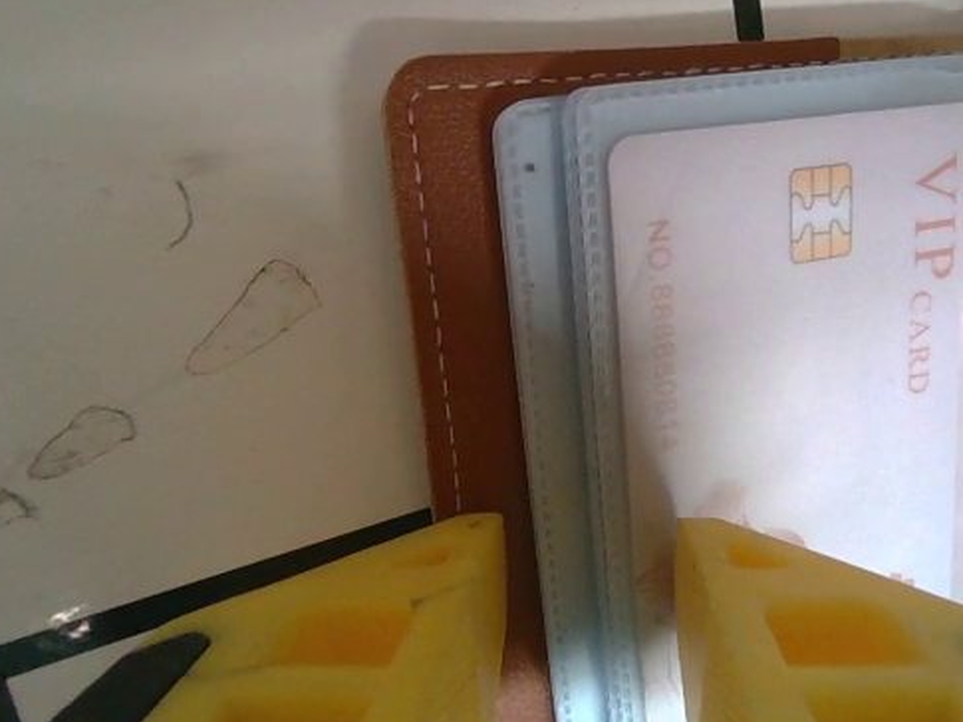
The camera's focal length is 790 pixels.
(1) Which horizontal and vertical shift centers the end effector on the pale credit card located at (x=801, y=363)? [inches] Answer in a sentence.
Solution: Aiming the tool tip at the pale credit card located at (x=801, y=363) without moving forward requires 1.0 inches right and 0.8 inches up.
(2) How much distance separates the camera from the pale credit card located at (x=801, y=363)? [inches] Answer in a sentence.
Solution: From where the picture was taken, the pale credit card located at (x=801, y=363) is about 3.7 inches away.
